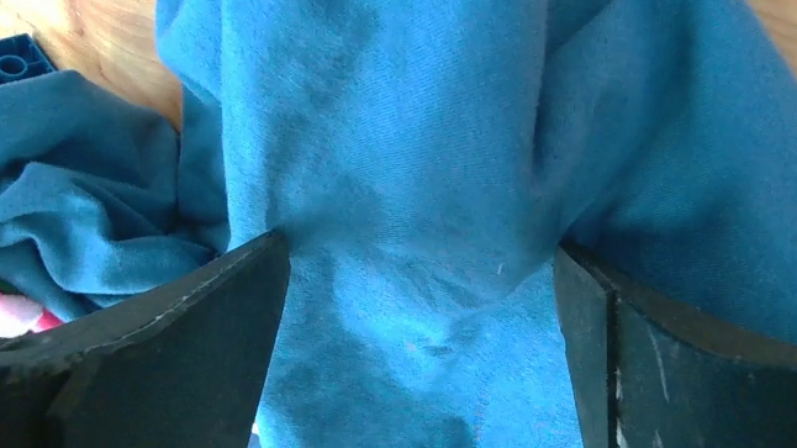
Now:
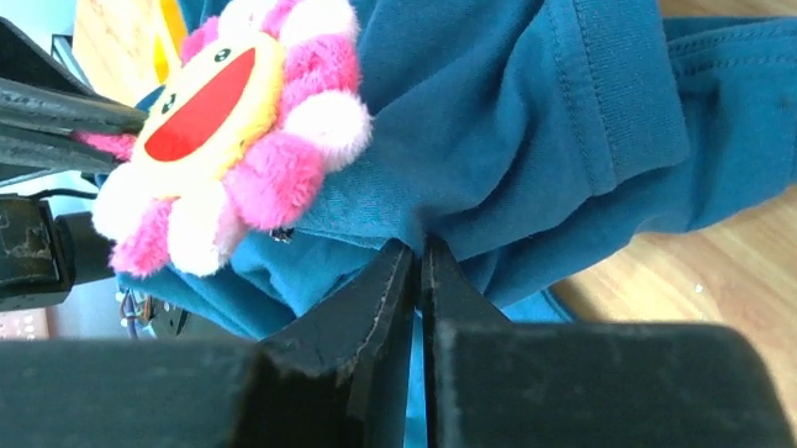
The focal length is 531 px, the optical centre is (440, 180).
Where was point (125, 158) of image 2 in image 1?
moved
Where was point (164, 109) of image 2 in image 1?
moved
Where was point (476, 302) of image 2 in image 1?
on the gripper
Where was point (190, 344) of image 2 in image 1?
on the gripper
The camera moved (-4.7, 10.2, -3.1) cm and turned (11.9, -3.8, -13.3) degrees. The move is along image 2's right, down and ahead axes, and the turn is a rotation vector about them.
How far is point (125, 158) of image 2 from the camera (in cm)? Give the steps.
In image 1: it moved, so can't triangulate
Depth by eye ≈ 11.4 cm
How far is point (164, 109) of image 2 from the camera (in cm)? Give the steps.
In image 1: it moved, so can't triangulate
Depth by eye ≈ 11.1 cm
